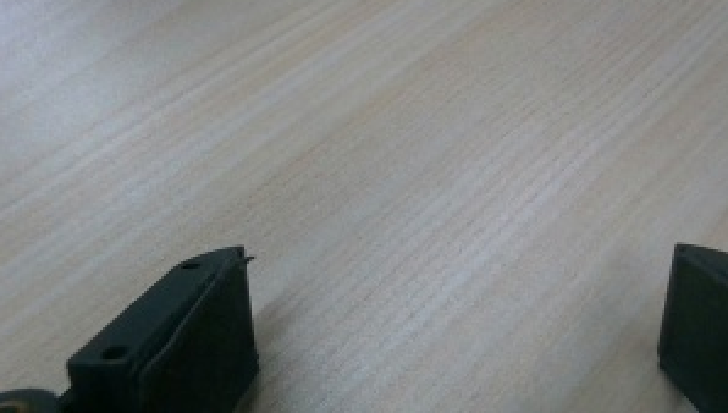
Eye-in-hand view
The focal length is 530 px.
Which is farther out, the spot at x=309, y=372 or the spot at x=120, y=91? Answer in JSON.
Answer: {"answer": "spot at x=120, y=91"}
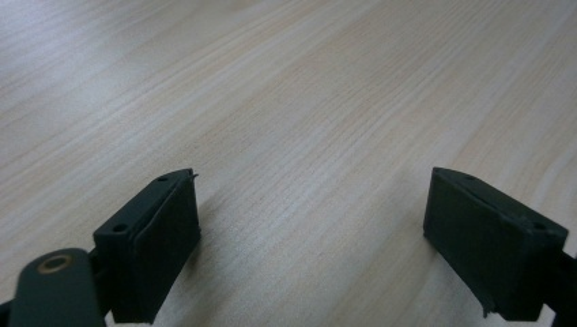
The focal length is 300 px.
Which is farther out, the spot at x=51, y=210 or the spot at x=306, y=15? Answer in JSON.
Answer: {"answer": "spot at x=306, y=15"}
